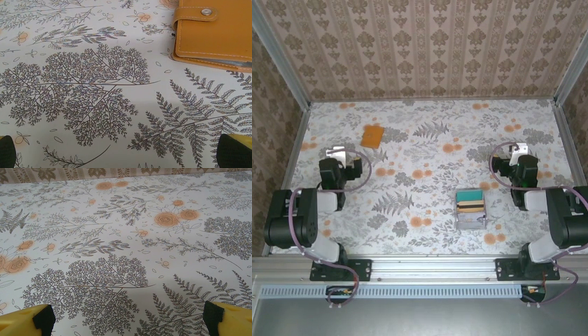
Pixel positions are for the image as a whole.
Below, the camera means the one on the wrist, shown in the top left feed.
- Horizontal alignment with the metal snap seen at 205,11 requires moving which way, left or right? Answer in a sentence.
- The side of the gripper that the metal snap seen at 205,11 is on is the right.
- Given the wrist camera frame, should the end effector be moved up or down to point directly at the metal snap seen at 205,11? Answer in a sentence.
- To be aimed dead at the metal snap seen at 205,11, I should move in my camera view up.
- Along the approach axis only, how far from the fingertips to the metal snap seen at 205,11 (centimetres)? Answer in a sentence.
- In the gripper's forward direction, the gap from the tips to the metal snap seen at 205,11 measures 13.7 centimetres.
